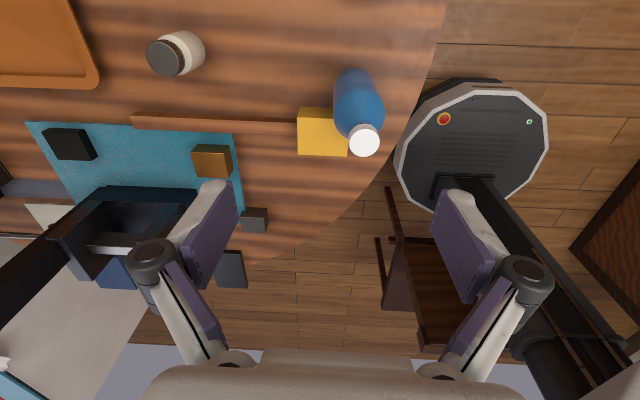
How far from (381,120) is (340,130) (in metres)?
0.054

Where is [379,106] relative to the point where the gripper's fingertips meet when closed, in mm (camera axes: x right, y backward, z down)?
(68, -214, -120)

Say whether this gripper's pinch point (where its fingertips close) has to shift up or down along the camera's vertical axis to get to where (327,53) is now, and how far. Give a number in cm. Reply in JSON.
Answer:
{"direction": "up", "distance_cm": 24.0}

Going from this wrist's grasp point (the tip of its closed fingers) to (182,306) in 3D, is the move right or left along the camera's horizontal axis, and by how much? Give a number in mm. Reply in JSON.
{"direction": "left", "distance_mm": 45}

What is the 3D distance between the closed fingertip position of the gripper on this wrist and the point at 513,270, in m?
0.075

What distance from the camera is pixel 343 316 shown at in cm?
226.4

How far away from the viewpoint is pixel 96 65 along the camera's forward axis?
47.9 centimetres

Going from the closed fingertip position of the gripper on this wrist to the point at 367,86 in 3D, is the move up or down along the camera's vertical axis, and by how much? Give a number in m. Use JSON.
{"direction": "up", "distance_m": 0.153}

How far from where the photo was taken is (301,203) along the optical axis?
63.9cm

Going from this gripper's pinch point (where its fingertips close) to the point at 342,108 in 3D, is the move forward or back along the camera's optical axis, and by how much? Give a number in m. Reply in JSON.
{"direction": "forward", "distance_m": 0.215}

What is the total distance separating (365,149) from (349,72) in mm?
191

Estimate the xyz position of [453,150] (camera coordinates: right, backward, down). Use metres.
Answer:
(0.517, -1.077, -0.192)

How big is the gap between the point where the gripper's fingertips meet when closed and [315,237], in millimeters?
1625

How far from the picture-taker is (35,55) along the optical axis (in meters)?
0.468

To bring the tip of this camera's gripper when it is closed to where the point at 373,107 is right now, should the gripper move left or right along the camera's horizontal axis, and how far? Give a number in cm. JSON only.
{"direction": "right", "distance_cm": 5.9}

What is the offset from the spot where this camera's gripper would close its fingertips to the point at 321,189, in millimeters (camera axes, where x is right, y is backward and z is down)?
(-4, -477, -25)

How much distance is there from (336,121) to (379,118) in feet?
0.185

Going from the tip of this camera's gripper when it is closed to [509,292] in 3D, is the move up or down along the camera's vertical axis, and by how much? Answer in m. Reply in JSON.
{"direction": "down", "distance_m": 0.026}

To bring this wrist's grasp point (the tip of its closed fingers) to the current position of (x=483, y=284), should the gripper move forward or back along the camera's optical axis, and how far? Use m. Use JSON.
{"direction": "back", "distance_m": 0.032}

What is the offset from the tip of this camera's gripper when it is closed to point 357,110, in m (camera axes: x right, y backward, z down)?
(0.038, -0.198, -0.110)
